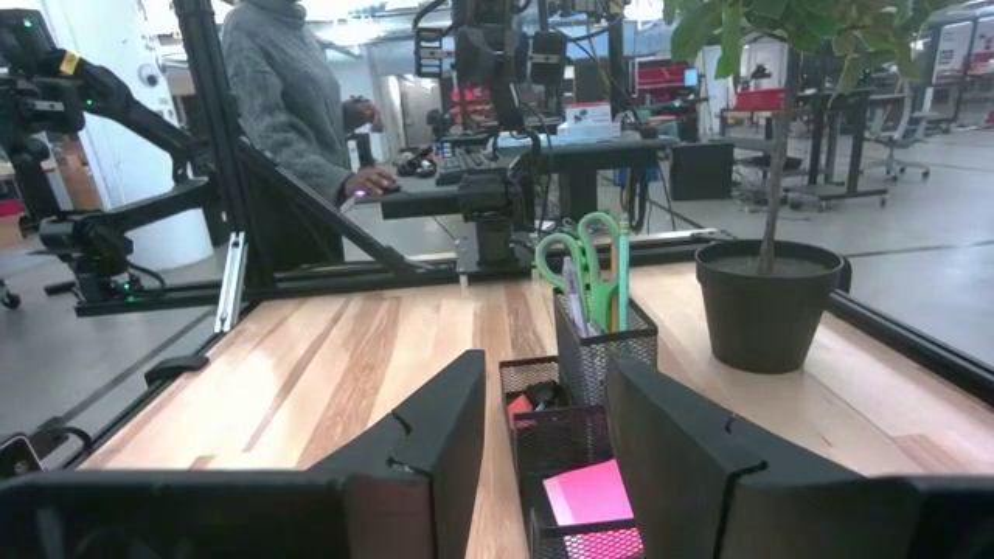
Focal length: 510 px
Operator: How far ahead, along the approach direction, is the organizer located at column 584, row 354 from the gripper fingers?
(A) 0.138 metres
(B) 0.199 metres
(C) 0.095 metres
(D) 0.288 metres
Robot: (B) 0.199 metres
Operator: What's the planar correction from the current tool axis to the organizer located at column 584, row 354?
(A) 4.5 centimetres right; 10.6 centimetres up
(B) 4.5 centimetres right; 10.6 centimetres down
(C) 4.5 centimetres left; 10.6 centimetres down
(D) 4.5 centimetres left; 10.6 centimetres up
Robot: (B) 4.5 centimetres right; 10.6 centimetres down
